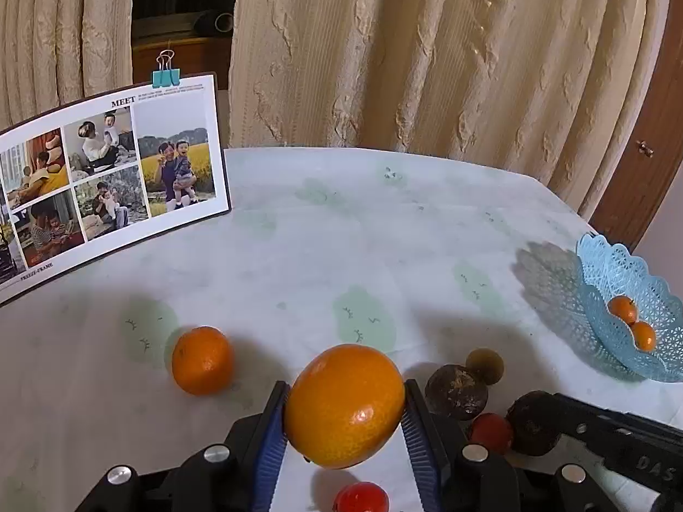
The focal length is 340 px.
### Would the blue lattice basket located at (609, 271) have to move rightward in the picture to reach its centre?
no

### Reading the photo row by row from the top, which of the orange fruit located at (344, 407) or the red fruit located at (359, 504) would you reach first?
the orange fruit

